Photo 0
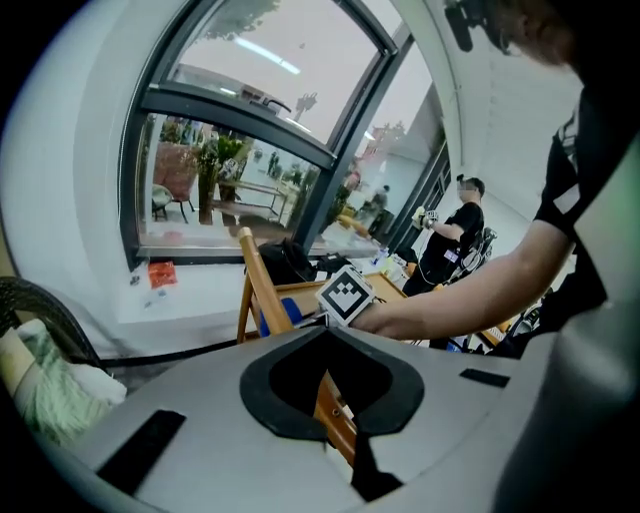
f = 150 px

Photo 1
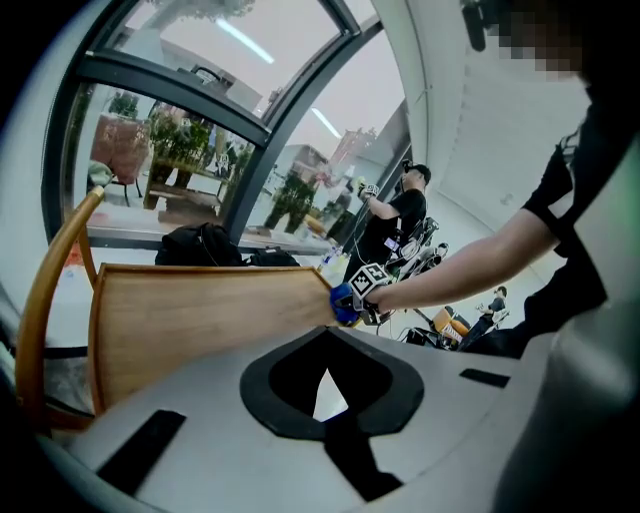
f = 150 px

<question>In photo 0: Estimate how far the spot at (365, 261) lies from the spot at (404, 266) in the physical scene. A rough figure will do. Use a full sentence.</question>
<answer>The spot at (365, 261) lies at a distance from the spot at (404, 266) of about 815 mm.</answer>
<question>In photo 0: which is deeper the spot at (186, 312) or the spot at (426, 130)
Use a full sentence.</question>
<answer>Of the two, the spot at (186, 312) and the spot at (426, 130), the farther is the spot at (426, 130).</answer>
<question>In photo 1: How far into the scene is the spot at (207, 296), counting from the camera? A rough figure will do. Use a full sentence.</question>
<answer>Relative to the camera, the spot at (207, 296) sits at a depth of 270 mm.</answer>
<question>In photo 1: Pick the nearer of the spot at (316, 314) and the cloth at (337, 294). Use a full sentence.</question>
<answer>The nearer to the camera, of the spot at (316, 314) and the cloth at (337, 294), is the spot at (316, 314).</answer>
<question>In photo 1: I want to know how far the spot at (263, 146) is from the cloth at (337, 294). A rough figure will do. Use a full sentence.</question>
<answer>The actual distance between the spot at (263, 146) and the cloth at (337, 294) is close to 722 mm.</answer>
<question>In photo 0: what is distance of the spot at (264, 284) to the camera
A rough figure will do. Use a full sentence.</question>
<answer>The distance from the camera to the spot at (264, 284) is 196 mm.</answer>
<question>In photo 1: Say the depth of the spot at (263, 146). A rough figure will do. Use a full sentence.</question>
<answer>Along the camera's viewing axis, the spot at (263, 146) is 591 mm out.</answer>
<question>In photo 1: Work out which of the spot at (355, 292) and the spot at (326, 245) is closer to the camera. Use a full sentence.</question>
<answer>Between the spot at (355, 292) and the spot at (326, 245), the one that comes first in depth is the spot at (355, 292).</answer>
